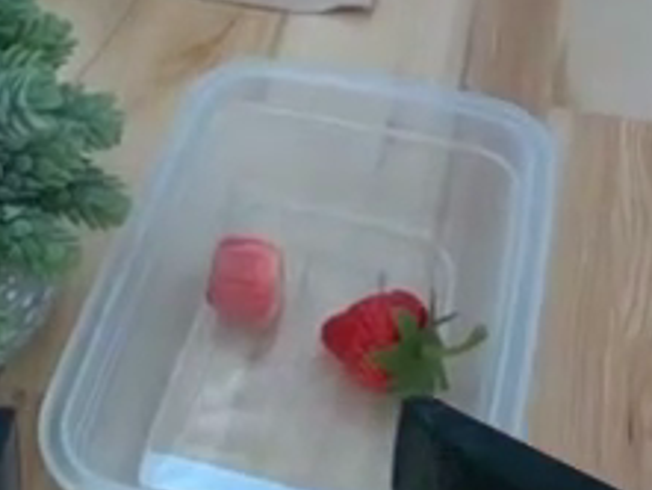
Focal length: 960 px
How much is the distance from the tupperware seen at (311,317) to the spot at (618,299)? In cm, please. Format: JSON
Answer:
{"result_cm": 10.5}
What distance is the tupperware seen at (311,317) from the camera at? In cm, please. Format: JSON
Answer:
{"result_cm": 34.0}
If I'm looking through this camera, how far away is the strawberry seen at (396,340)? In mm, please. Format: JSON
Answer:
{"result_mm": 307}
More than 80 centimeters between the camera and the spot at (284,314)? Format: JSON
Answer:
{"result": false}
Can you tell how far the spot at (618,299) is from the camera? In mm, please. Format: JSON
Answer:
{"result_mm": 357}
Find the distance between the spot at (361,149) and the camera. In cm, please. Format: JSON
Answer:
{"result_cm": 39.4}
